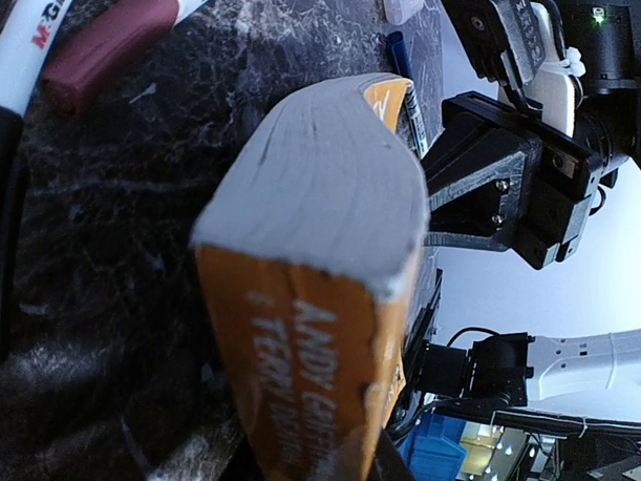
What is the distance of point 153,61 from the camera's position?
6.8 centimetres

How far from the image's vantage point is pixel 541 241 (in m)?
0.162

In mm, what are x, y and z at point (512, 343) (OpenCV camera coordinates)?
(225, 120, 369)

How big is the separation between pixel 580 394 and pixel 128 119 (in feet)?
2.662

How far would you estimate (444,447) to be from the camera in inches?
24.65

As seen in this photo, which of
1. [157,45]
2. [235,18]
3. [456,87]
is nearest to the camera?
[157,45]

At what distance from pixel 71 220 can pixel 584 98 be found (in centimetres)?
26.4

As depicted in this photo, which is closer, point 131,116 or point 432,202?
point 131,116

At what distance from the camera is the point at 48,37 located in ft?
0.129

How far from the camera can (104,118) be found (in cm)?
6.0

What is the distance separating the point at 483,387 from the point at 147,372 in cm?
38.3

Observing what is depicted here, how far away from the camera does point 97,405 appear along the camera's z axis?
64 mm

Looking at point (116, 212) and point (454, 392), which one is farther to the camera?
point (454, 392)

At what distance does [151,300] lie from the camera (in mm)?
78

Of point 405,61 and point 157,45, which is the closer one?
point 157,45

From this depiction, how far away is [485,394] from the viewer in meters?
0.352

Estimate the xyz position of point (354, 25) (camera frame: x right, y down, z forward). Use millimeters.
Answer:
(18, -110, 163)

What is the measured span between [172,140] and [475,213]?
0.151 metres

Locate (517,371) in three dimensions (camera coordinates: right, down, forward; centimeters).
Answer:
(21.8, 14.3, 33.9)

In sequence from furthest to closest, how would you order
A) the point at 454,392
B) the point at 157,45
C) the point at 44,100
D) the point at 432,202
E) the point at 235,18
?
the point at 454,392, the point at 432,202, the point at 235,18, the point at 157,45, the point at 44,100

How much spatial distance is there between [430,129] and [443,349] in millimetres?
262

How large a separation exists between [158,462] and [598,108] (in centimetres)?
28.4

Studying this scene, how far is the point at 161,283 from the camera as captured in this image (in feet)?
0.262
